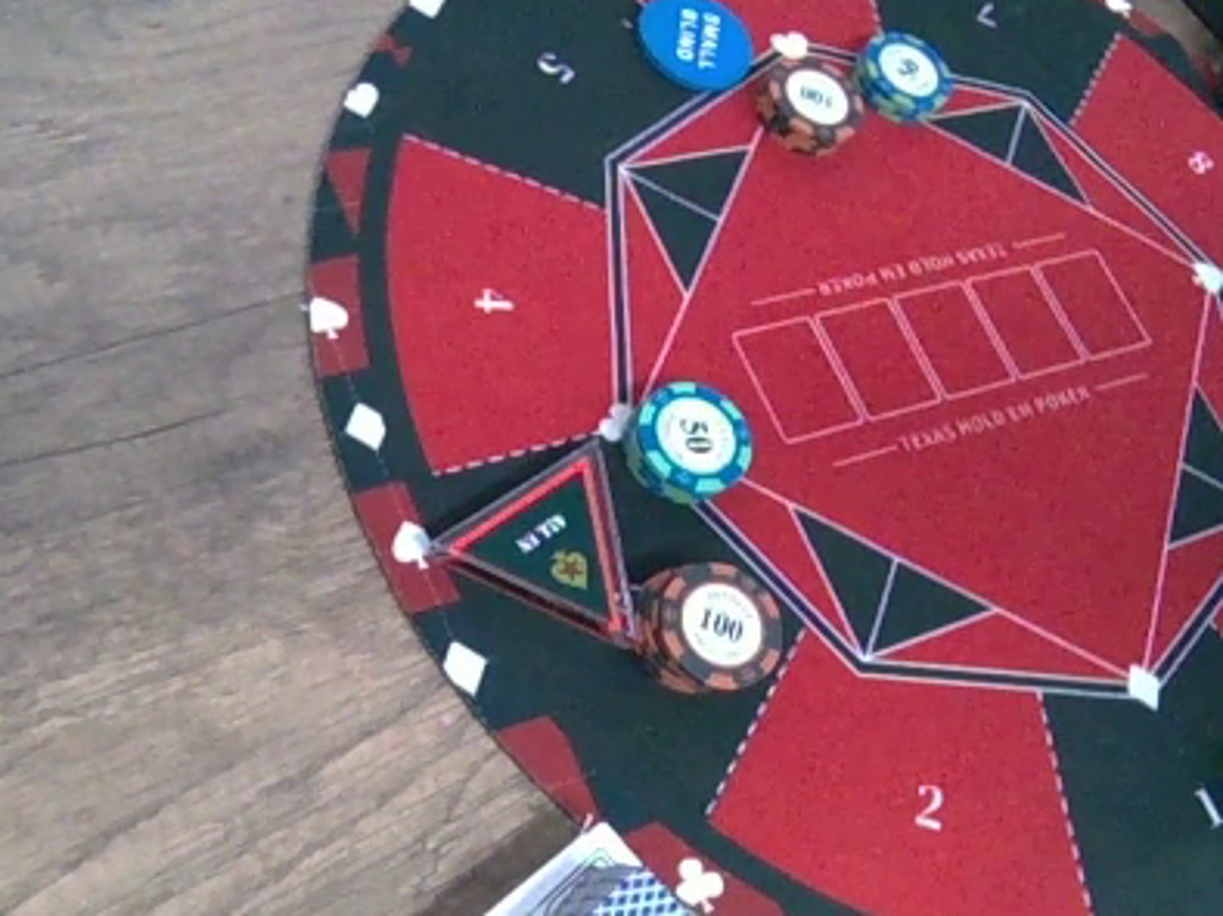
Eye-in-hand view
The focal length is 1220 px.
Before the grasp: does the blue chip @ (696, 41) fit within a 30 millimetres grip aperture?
no
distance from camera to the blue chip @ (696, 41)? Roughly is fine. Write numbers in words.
four hundred eighty-two millimetres
